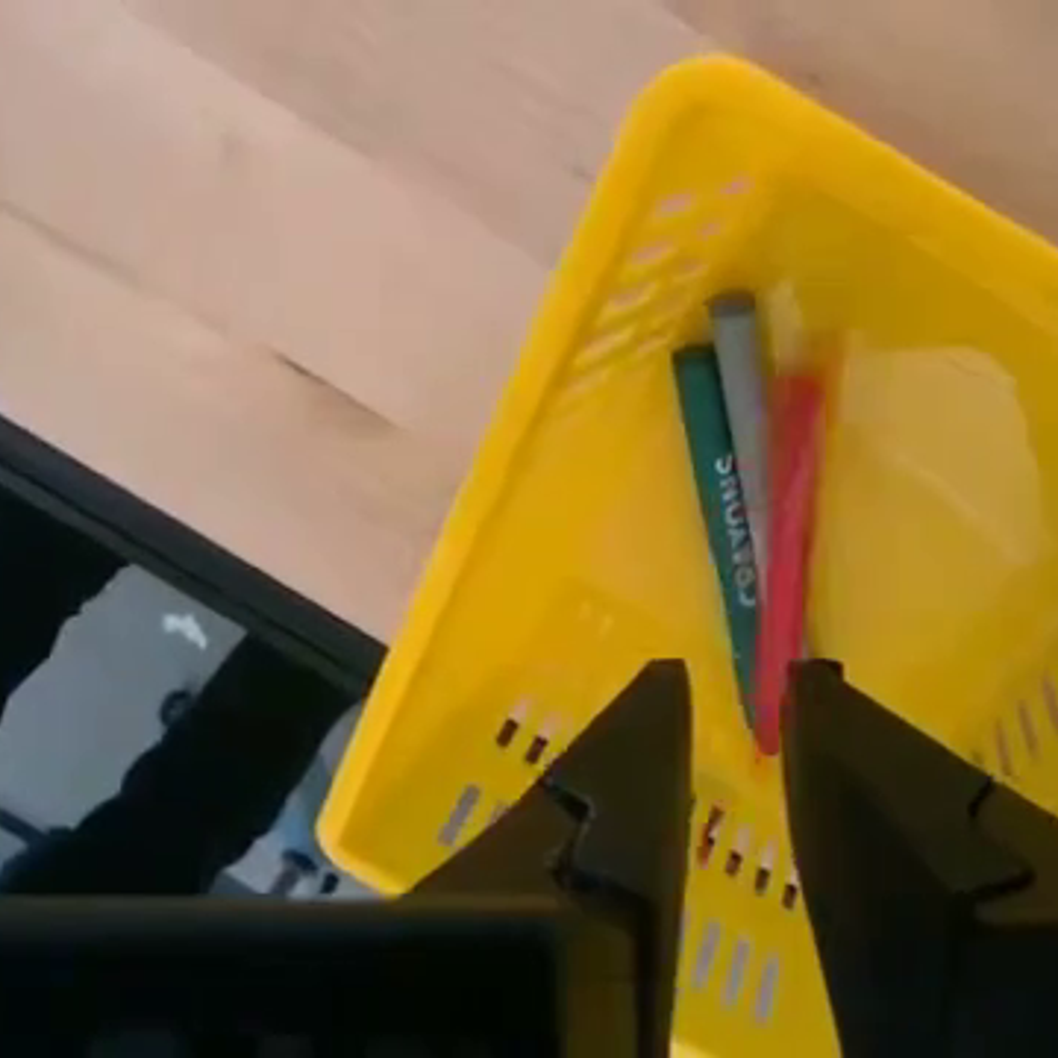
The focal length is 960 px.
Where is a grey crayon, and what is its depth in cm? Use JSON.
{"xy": [736, 312], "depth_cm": 15.8}
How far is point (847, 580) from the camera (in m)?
0.18
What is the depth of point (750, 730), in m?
0.20
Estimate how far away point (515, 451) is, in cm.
12.4
